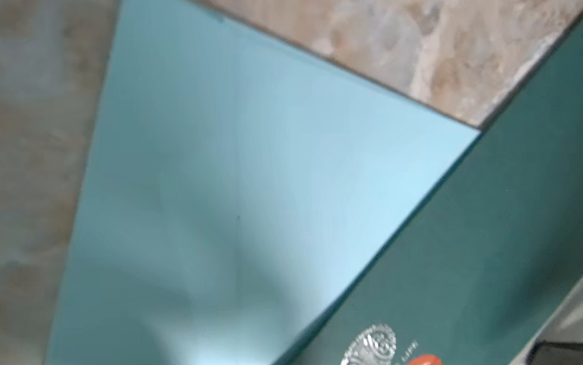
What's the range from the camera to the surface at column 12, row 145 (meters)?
About 0.058 m.
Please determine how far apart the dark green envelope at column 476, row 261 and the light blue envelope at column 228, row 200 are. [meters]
About 0.096 m.
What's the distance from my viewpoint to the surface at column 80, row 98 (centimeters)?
About 6.1 cm.
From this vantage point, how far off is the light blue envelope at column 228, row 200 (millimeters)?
About 81 mm.
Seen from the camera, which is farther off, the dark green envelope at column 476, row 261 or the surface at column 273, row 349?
The dark green envelope at column 476, row 261.
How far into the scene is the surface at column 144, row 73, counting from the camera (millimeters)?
About 65 mm.
